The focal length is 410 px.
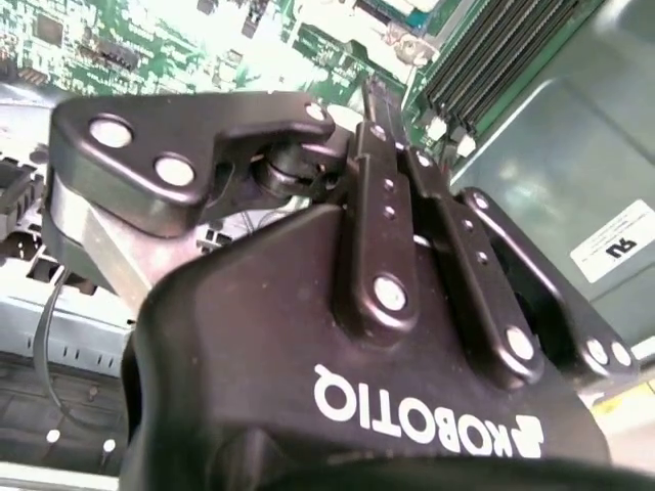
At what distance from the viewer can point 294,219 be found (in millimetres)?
78

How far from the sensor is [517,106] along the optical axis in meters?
0.21

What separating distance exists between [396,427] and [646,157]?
0.492 feet

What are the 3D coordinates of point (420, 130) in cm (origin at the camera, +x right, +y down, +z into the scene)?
(5.3, -6.4, 23.0)

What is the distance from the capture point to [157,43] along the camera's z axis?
0.644 feet

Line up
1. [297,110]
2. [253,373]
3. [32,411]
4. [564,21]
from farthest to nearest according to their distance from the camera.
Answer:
[32,411], [564,21], [297,110], [253,373]

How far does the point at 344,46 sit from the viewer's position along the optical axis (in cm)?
19.9

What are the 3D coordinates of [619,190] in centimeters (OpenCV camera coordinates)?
(10.9, -2.0, 14.9)

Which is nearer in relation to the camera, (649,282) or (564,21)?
(649,282)

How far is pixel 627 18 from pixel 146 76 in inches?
8.93

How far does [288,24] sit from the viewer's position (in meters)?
0.19

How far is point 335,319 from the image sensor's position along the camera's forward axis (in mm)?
63

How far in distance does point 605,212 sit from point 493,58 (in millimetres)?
96

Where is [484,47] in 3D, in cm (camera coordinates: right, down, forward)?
(7.7, -9.6, 19.7)

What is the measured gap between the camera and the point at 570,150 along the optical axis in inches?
6.95

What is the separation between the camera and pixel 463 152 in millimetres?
219

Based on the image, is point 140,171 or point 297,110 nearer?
point 140,171

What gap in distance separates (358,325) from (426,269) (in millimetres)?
30

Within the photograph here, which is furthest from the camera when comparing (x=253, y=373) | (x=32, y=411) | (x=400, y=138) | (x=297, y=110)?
(x=32, y=411)

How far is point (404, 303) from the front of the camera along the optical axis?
6.4 cm

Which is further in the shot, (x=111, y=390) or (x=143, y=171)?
(x=111, y=390)

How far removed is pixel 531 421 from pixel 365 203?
4.8 cm

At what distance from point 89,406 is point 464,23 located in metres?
0.30
